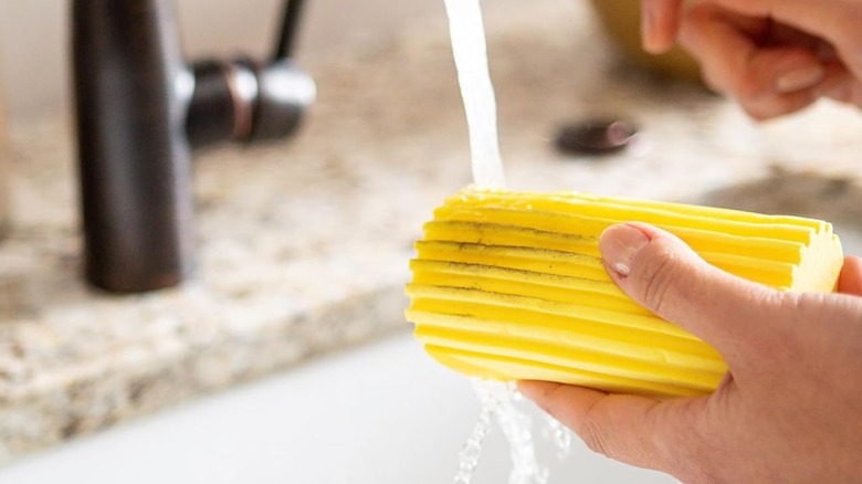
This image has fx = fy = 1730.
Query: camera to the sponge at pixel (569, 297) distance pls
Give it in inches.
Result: 24.3
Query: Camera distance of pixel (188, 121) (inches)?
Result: 31.0
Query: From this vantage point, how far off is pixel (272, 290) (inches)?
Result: 32.1
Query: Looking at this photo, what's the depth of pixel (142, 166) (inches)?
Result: 30.5
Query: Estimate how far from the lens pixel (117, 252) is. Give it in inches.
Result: 31.1
